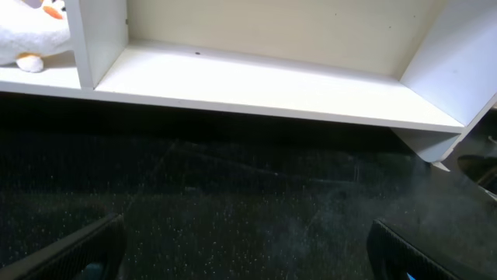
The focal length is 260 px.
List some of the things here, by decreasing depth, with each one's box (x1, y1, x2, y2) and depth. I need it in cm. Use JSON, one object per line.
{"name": "white shelf", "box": [96, 44, 464, 133], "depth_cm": 35.3}
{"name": "white shelf", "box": [0, 52, 81, 93], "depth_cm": 29.5}
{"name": "white plush toy", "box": [0, 0, 71, 72], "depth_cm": 26.9}

